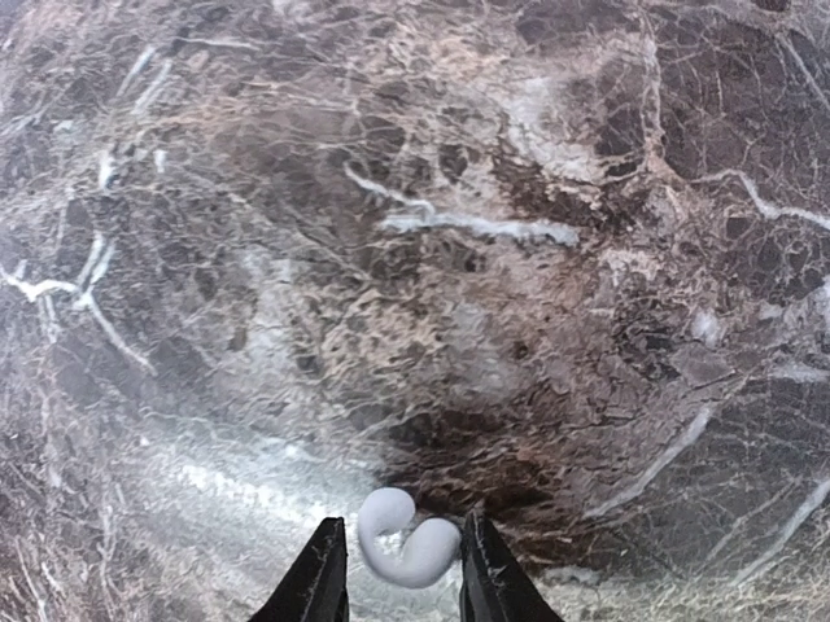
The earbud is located 1.2 cm from the end effector's fingertips.
